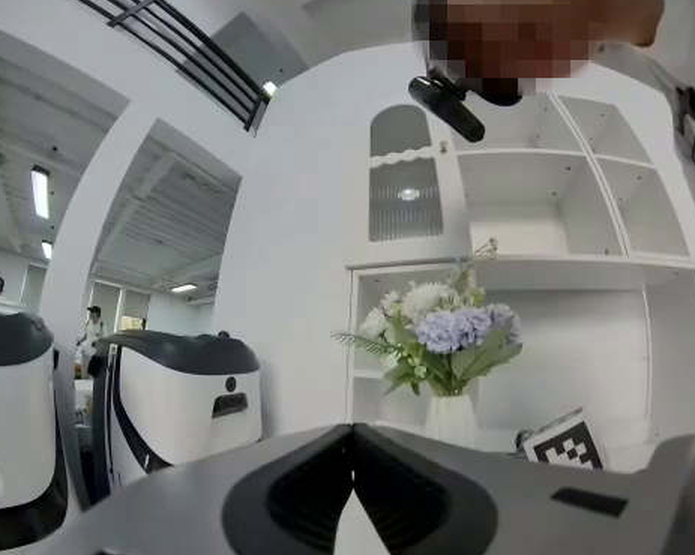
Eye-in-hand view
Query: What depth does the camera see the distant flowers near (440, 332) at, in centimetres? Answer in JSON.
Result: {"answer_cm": 19.7}
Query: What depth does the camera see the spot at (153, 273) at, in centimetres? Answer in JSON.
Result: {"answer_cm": 437.8}
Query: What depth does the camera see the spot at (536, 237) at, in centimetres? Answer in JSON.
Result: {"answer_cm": 63.2}
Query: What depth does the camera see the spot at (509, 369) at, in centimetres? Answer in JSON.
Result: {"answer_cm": 56.6}
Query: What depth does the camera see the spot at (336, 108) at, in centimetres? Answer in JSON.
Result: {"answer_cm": 138.0}
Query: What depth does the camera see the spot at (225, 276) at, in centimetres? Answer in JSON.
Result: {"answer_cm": 136.3}
